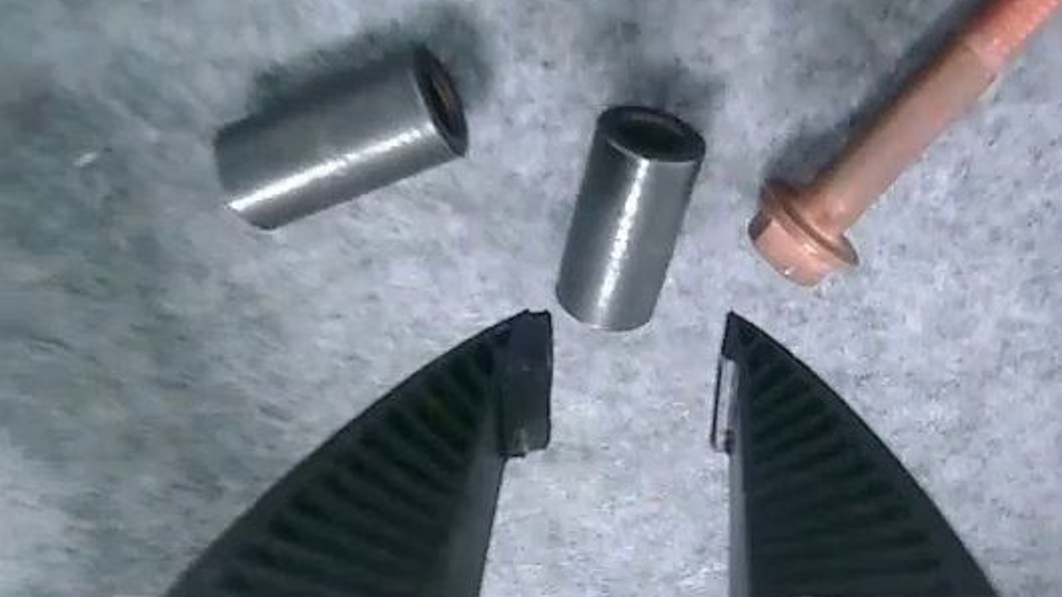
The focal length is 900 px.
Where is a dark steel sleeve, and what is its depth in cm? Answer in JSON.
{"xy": [630, 215], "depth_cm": 14.1}
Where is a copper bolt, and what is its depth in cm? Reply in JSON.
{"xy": [938, 97], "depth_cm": 14.1}
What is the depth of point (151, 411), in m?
0.177
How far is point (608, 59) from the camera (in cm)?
14.5
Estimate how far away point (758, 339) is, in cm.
12.7
